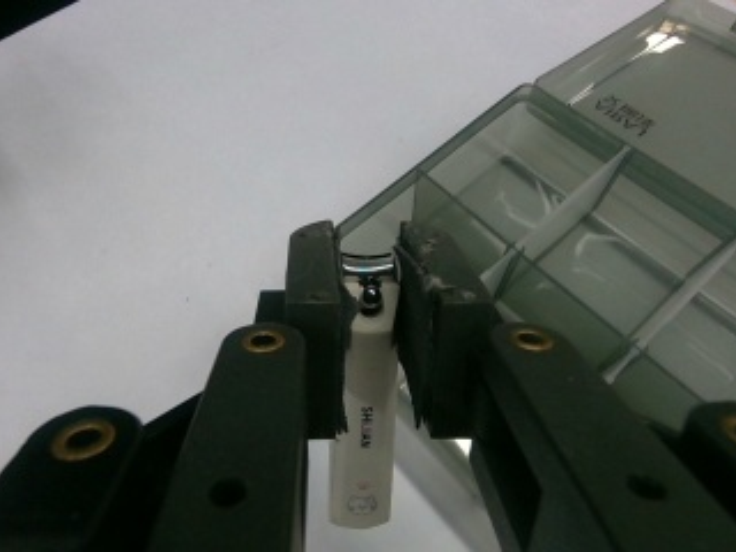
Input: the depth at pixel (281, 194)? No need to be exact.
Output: 0.24 m
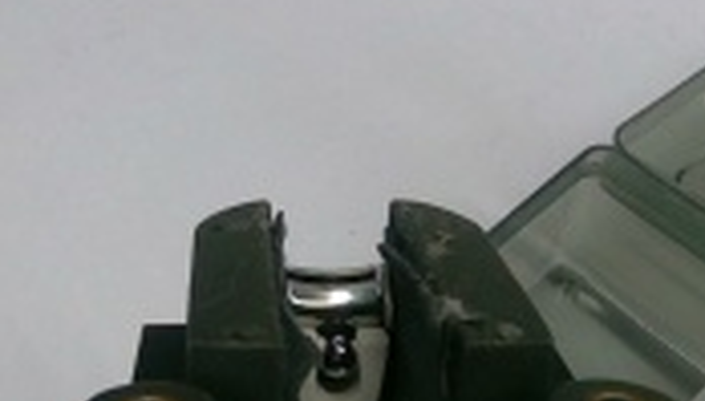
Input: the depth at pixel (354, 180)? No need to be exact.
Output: 0.23 m
